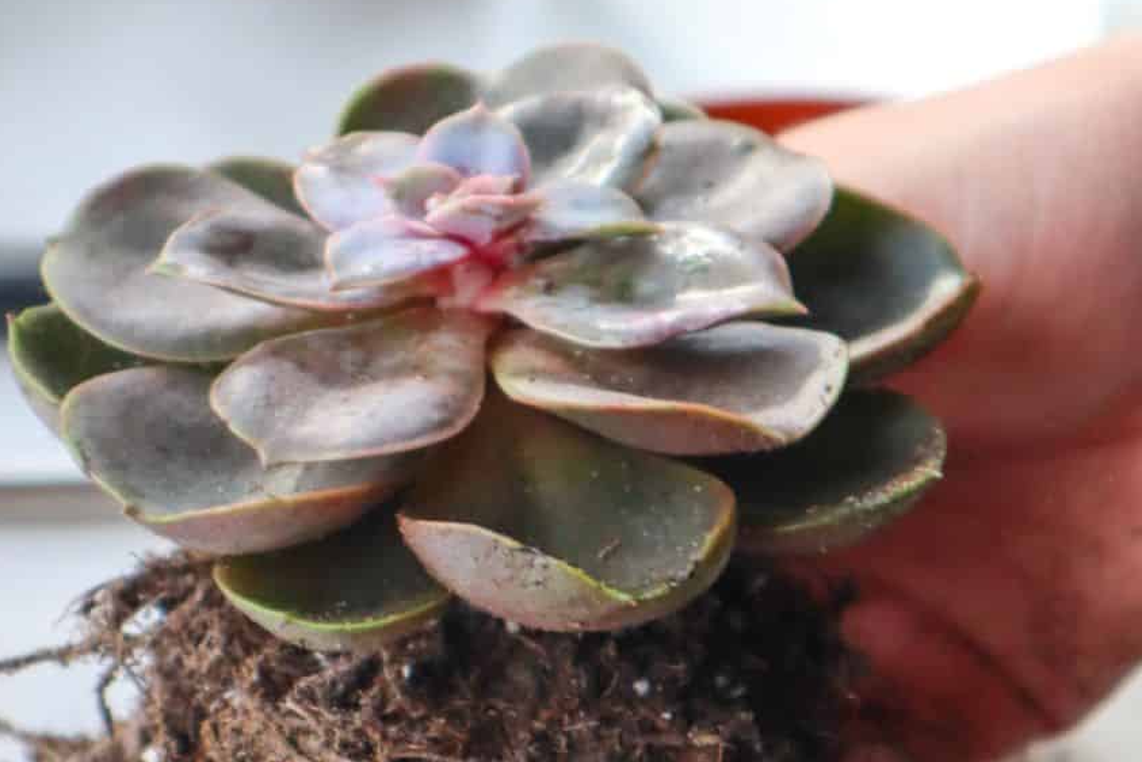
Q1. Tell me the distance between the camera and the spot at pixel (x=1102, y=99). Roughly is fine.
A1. 51 centimetres

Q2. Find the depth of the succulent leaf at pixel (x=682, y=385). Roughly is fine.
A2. 40 centimetres

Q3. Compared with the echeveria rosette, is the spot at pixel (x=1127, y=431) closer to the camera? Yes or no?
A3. no

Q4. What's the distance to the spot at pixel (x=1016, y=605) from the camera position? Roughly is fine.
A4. 56 centimetres

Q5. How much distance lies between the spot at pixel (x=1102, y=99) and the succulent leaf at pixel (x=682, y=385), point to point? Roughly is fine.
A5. 13 centimetres

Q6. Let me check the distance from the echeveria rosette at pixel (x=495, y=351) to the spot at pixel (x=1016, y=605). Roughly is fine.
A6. 17 centimetres

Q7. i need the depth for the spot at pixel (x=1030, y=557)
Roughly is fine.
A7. 56 centimetres

